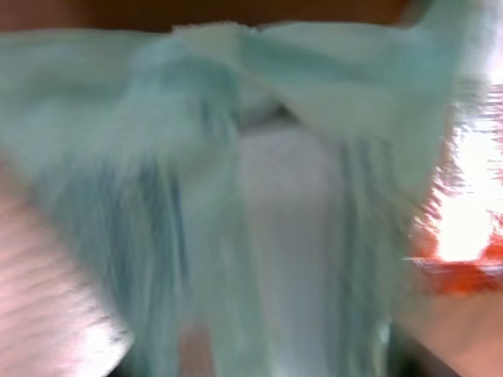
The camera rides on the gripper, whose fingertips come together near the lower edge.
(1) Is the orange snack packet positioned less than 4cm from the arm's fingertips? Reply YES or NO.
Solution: NO.
